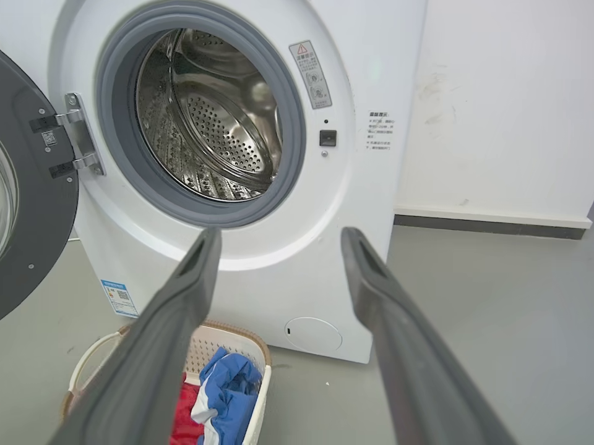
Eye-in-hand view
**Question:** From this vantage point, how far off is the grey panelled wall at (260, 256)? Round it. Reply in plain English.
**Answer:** I don't see the grey panelled wall anywhere in the frame.

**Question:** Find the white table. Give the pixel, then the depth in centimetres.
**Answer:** I can't tell, because I don't see any white table.

